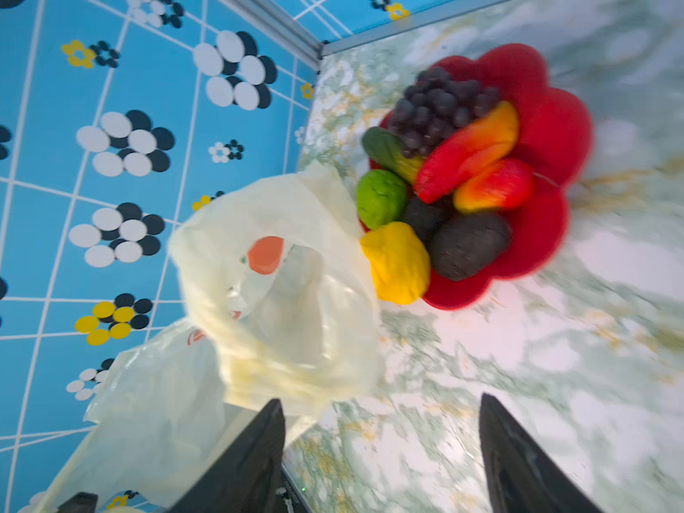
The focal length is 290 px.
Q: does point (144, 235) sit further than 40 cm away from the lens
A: Yes
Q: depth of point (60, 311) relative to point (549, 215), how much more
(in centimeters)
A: Roughly 30.9 cm
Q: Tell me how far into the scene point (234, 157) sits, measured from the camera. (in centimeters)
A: Roughly 61.2 cm
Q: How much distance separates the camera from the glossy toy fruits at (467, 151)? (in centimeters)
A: Roughly 25.9 cm
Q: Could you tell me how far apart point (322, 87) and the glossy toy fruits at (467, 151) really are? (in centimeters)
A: Roughly 40.8 cm
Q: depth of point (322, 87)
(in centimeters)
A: Roughly 56.6 cm
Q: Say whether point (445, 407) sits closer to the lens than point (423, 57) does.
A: Yes
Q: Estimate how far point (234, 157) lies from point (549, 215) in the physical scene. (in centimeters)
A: Roughly 57.3 cm
